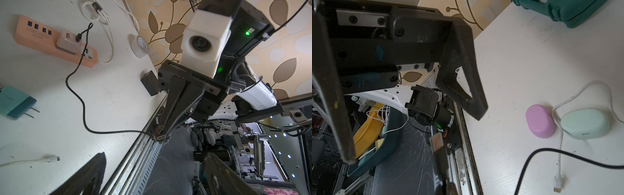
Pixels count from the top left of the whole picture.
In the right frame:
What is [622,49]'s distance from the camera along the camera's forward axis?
312 millimetres

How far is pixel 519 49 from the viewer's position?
45.6cm

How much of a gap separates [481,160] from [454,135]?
0.10 meters

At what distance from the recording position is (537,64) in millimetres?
400

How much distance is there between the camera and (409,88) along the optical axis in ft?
1.48

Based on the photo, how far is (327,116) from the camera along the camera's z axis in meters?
0.09

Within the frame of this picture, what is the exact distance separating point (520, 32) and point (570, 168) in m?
0.34

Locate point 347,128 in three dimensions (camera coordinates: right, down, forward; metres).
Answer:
(-0.074, 0.018, 0.088)

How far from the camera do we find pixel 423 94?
42.9 centimetres

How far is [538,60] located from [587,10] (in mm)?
117

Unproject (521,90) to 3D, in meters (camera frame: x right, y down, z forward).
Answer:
(0.118, -0.014, 0.394)

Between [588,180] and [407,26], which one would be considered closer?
[407,26]

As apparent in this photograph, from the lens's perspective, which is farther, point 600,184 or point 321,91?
point 600,184

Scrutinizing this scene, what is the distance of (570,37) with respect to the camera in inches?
14.91

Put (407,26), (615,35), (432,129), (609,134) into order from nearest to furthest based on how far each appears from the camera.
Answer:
(407,26)
(609,134)
(615,35)
(432,129)

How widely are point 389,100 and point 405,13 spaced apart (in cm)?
32.6

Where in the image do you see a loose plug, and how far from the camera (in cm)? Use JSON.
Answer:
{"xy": [557, 184], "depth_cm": 27.1}

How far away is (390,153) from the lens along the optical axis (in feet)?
2.11
